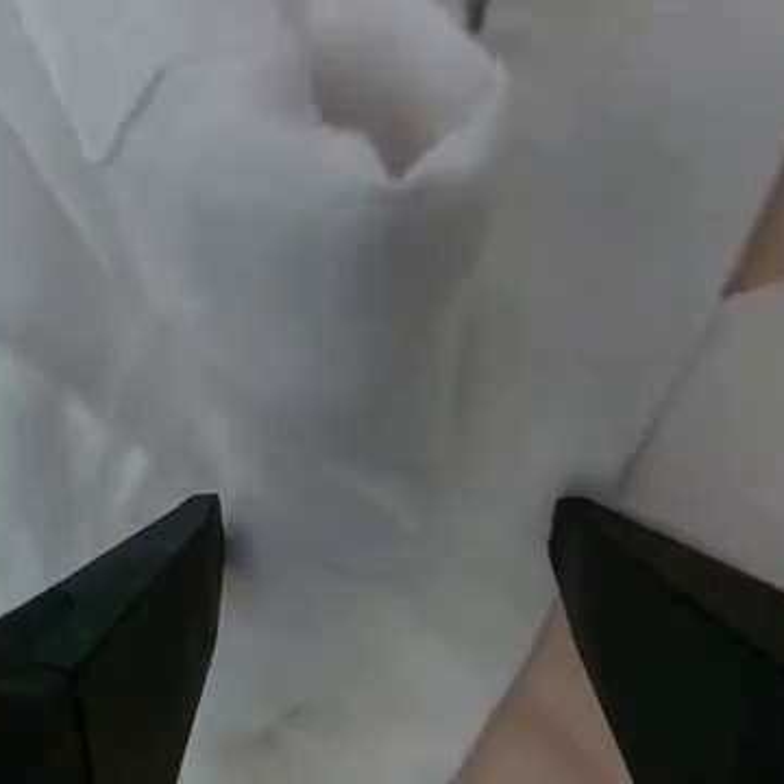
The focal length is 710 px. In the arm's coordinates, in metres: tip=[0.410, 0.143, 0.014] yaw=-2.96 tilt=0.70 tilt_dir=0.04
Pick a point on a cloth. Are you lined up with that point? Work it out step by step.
Cloth: at (131, 286)
Spot straight below the gripper: (434, 492)
Offset right in the image ≈ -0.055 m
Offset up in the image ≈ 0.031 m
Image right, in the arm's axes = (cos(yaw), sin(yaw)) = (cos(-2.96), sin(-2.96)) = (-0.984, -0.181)
Image up, in the arm's axes = (-sin(yaw), cos(yaw)) = (0.181, -0.984)
Move = offset right * image right + offset up * image up = -0.055 * (-0.984, -0.181) + 0.031 * (0.181, -0.984) = (0.060, -0.021) m
New position = tip + move = (0.410, 0.143) + (0.060, -0.021) = (0.470, 0.122) m
Length of the move = sqrt(0.060^2 + (-0.021)^2) = 0.064 m
Lined up (within 0.02 m)? 0.064 >= 0.02, so no
